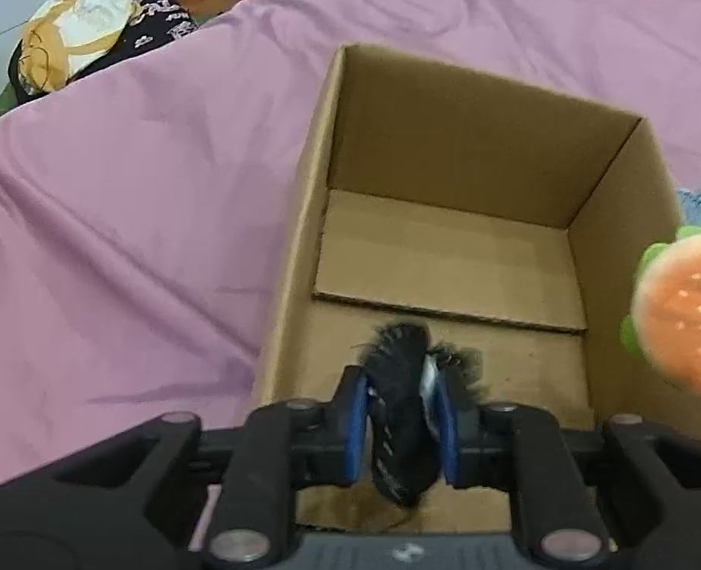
Locate an open cardboard box and estimate the distance from the camera (centimetres).
474,163, 27.6 cm
Where in the image do you see a black frilly cloth, and how far from the camera (in centimetres)?
403,422, 13.0 cm
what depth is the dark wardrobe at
not found
